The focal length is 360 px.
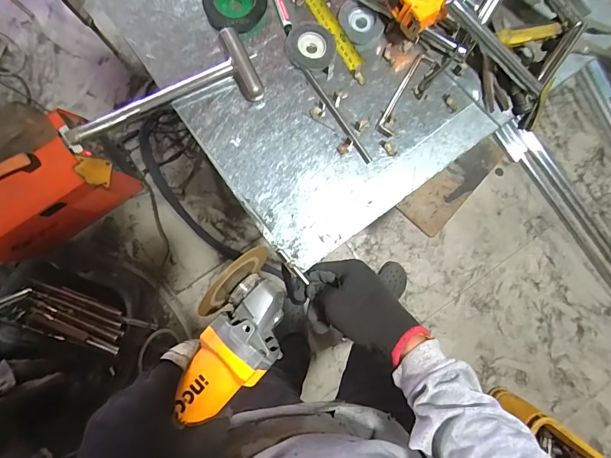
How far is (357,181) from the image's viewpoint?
48.2 centimetres

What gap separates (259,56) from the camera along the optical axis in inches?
19.33

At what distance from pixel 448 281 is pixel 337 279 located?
107.7cm

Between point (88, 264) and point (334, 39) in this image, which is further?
point (88, 264)

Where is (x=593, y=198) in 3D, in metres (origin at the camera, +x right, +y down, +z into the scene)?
(1.165, -0.122, 1.418)

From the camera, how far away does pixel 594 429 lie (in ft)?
4.47

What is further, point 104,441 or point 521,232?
point 521,232

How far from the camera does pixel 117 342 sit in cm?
112.2

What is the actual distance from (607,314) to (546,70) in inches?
55.07

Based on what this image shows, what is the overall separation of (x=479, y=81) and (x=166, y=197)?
1119mm

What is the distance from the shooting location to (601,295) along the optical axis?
1.40 meters

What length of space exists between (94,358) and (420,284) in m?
1.14

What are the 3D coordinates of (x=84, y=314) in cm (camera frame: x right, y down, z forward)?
(-67.6, 26.1, 114.8)

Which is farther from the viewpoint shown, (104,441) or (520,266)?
(520,266)

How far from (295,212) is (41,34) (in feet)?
5.00

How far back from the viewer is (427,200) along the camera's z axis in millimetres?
911

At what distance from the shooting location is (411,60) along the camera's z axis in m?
0.50

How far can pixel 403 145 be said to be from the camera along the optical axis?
0.49m

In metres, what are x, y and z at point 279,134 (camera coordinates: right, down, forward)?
(-0.034, -0.125, 0.485)

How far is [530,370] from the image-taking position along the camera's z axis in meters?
1.38

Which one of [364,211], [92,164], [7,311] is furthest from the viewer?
[7,311]

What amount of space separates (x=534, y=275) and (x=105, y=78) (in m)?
1.81

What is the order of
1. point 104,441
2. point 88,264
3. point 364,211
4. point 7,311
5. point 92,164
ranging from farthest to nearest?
point 88,264 > point 7,311 > point 92,164 > point 364,211 > point 104,441
